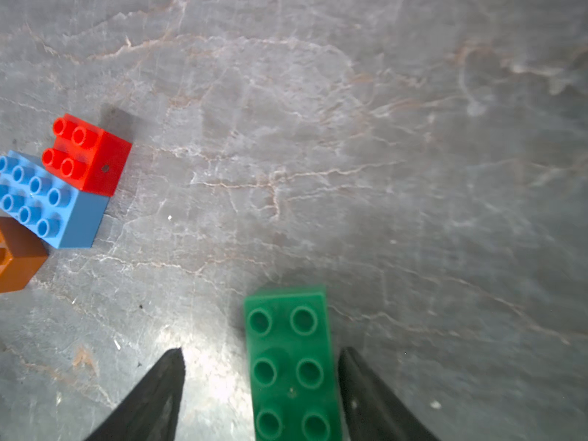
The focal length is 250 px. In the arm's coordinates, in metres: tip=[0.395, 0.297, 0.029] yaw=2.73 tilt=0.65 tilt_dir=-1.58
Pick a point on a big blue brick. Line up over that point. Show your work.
Big blue brick: pixel (62, 212)
Spot straight below the gripper: (261, 360)
Gap right in the image: about -0.110 m
Gap up in the image: about 0.058 m
Image right, in the arm's axes = (cos(yaw), sin(yaw)) = (cos(2.73), sin(2.73)) = (-0.916, 0.400)
Image up, in the arm's axes = (-sin(yaw), cos(yaw)) = (-0.400, -0.916)
Move = gap right * image right + gap up * image up = -0.110 * (-0.916, 0.400) + 0.058 * (-0.400, -0.916) = (0.078, -0.097) m
Goal = tip + move = (0.395, 0.297) + (0.078, -0.097) = (0.473, 0.200) m
Distance to move = sqrt(0.078^2 + (-0.097)^2) = 0.124 m
Lined up to begin with (within 0.02 m)? 0.124 >= 0.02, so no
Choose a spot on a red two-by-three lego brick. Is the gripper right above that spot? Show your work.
Red two-by-three lego brick: pixel (86, 157)
Spot straight below the gripper: (261, 360)
Gap right in the image: about -0.095 m
Gap up in the image: about 0.084 m
Image right, in the arm's axes = (cos(yaw), sin(yaw)) = (cos(2.73), sin(2.73)) = (-0.916, 0.400)
Image up, in the arm's axes = (-sin(yaw), cos(yaw)) = (-0.400, -0.916)
Move = gap right * image right + gap up * image up = -0.095 * (-0.916, 0.400) + 0.084 * (-0.400, -0.916) = (0.053, -0.115) m
Goal = tip + move = (0.395, 0.297) + (0.053, -0.115) = (0.448, 0.182) m
Distance to move = sqrt(0.053^2 + (-0.115)^2) = 0.127 m
Lined up (within 0.02 m)? 0.127 >= 0.02, so no
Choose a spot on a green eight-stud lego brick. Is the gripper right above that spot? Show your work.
Green eight-stud lego brick: pixel (287, 329)
Spot straight below the gripper: (261, 360)
Gap right in the image: about 0.012 m
Gap up in the image: about 0.014 m
Image right, in the arm's axes = (cos(yaw), sin(yaw)) = (cos(2.73), sin(2.73)) = (-0.916, 0.400)
Image up, in the arm's axes = (-sin(yaw), cos(yaw)) = (-0.400, -0.916)
Move = gap right * image right + gap up * image up = 0.012 * (-0.916, 0.400) + 0.014 * (-0.400, -0.916) = (-0.017, -0.008) m
Goal = tip + move = (0.395, 0.297) + (-0.017, -0.008) = (0.378, 0.289) m
Distance to move = sqrt((-0.017)^2 + (-0.008)^2) = 0.019 m
Lined up (within 0.02 m)? 0.019 < 0.02, so yes
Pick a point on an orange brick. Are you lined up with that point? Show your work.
Orange brick: pixel (6, 256)
Spot straight below the gripper: (261, 360)
Gap right in the image: about -0.153 m
Gap up in the image: about 0.035 m
Image right, in the arm's axes = (cos(yaw), sin(yaw)) = (cos(2.73), sin(2.73)) = (-0.916, 0.400)
Image up, in the arm's axes = (-sin(yaw), cos(yaw)) = (-0.400, -0.916)
Move = gap right * image right + gap up * image up = -0.153 * (-0.916, 0.400) + 0.035 * (-0.400, -0.916) = (0.126, -0.093) m
Goal = tip + move = (0.395, 0.297) + (0.126, -0.093) = (0.521, 0.204) m
Distance to move = sqrt(0.126^2 + (-0.093)^2) = 0.157 m
Lined up (within 0.02 m)? 0.157 >= 0.02, so no
